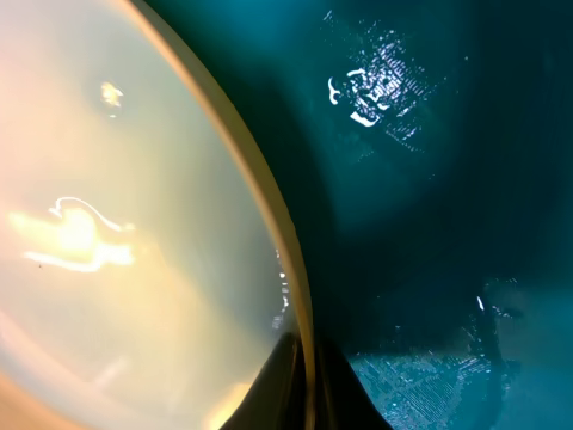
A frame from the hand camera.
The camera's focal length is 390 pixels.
Along the camera's viewing axis, the spot at (562, 397) is 8 cm out.
The depth of the spot at (214, 228) is 9 cm.
The estimated distance from the spot at (284, 38) to the spot at (214, 228) is 4 cm.
The distance between the lens and the spot at (211, 163) is 8 cm.
